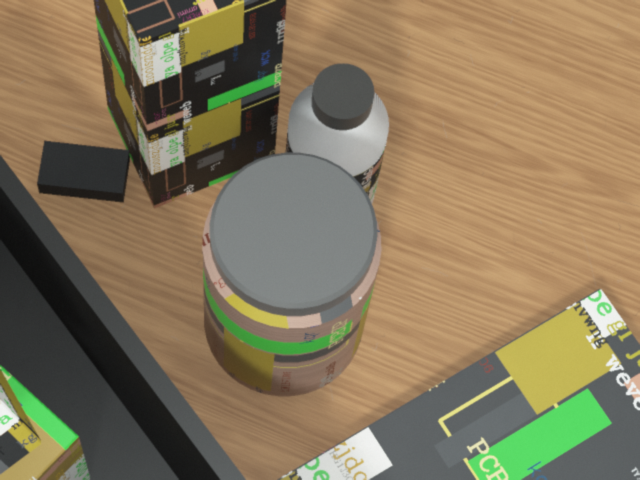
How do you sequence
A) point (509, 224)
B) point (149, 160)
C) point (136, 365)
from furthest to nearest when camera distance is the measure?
point (509, 224) → point (149, 160) → point (136, 365)

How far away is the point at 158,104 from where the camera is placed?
0.850 metres

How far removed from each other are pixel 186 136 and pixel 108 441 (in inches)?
6.34

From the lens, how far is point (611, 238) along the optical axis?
0.974m

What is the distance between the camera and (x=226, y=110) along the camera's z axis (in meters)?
0.891

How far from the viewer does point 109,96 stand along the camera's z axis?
956 millimetres

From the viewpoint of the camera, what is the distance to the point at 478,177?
3.223 ft

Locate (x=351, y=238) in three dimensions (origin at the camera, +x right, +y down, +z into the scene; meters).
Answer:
(0.014, -0.001, 0.818)

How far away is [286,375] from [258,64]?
0.155 m

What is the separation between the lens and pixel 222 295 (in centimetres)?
82.5

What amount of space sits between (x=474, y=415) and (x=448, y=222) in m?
0.113

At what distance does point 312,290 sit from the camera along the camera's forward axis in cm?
80.8

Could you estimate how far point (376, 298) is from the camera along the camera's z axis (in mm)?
954

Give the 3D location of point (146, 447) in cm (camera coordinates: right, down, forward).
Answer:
(-8.9, 10.6, 91.4)

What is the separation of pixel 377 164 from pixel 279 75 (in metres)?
0.072

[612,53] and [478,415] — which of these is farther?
[612,53]

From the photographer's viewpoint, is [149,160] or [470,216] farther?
[470,216]
